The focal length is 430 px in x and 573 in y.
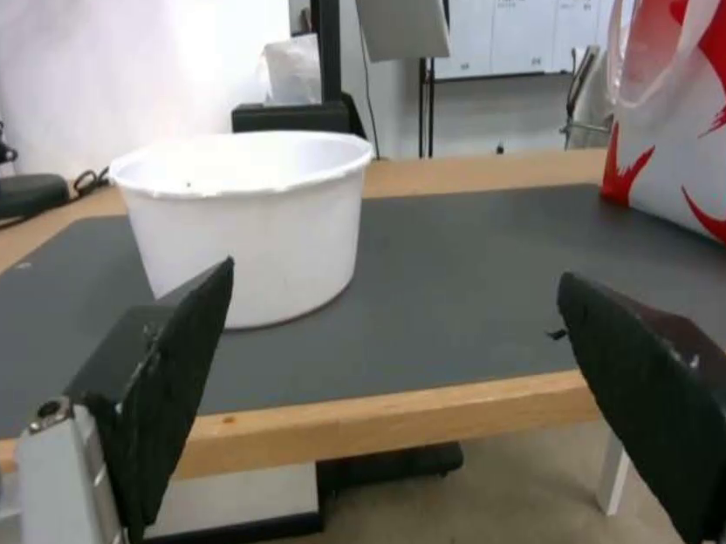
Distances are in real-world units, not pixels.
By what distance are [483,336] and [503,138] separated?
10.176 feet

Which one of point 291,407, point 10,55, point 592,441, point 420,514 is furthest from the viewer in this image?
point 592,441

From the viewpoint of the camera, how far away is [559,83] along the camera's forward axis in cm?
310.5

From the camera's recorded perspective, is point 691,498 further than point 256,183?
No

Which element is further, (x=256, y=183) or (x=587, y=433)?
(x=587, y=433)

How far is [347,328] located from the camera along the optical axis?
13.66 inches

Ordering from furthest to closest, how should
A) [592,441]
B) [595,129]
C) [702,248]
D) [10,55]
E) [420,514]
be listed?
[595,129]
[592,441]
[420,514]
[10,55]
[702,248]

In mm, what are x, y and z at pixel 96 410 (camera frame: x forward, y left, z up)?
(77, 49, -19)

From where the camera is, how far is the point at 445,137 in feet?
10.210

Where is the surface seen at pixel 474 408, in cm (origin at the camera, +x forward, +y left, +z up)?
(27.9, -7.4, -6.8)

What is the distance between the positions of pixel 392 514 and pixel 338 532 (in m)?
0.155

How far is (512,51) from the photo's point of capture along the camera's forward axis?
2.895 m

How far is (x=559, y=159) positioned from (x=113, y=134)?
887 millimetres

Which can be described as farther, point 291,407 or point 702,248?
point 702,248

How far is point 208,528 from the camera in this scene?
1116 mm

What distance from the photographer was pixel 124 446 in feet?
0.255

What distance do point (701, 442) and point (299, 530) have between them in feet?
3.909

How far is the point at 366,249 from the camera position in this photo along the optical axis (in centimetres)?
48.1

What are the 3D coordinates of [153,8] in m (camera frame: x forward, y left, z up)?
(0.781, 0.386, 0.364)

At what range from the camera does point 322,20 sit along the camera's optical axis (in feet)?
3.073

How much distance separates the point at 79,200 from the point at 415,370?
0.672 meters

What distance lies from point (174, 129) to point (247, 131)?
0.672 ft

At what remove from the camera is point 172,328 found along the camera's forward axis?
0.094 metres
